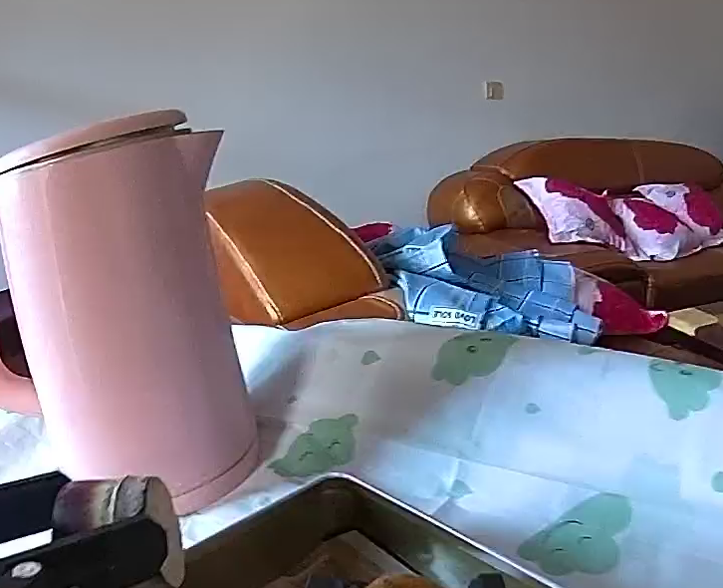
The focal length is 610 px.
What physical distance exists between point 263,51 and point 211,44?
0.217 m

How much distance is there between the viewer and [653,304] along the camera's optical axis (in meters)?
2.130

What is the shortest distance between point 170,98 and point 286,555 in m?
2.339

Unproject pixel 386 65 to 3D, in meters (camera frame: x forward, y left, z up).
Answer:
(2.614, -0.099, 1.037)

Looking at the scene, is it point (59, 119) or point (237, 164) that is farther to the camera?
point (237, 164)

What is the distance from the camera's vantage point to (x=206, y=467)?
1.150ft

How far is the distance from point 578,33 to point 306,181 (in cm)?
169.3

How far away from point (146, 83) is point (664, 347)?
2061 mm

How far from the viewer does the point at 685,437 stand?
293 millimetres

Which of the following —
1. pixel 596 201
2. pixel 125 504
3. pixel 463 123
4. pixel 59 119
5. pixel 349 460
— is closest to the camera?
pixel 125 504

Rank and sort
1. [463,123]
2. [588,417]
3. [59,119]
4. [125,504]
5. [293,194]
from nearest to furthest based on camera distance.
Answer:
[125,504], [588,417], [293,194], [59,119], [463,123]

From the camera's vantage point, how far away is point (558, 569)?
264 millimetres

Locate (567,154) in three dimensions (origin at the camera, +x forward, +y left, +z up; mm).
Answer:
(2780, -961, 701)

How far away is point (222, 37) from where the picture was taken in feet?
7.614

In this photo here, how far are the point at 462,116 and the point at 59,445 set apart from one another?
2.701 meters

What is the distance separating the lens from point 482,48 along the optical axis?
2.766m

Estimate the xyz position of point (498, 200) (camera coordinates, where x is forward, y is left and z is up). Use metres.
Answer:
(2.517, -0.564, 0.405)

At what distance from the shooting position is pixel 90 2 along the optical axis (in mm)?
2069

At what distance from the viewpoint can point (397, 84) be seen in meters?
2.652

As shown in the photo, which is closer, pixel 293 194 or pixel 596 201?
pixel 293 194

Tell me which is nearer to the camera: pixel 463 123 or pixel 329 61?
pixel 329 61

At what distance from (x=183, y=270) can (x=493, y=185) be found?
2370 mm

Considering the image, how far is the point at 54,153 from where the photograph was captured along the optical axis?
287mm
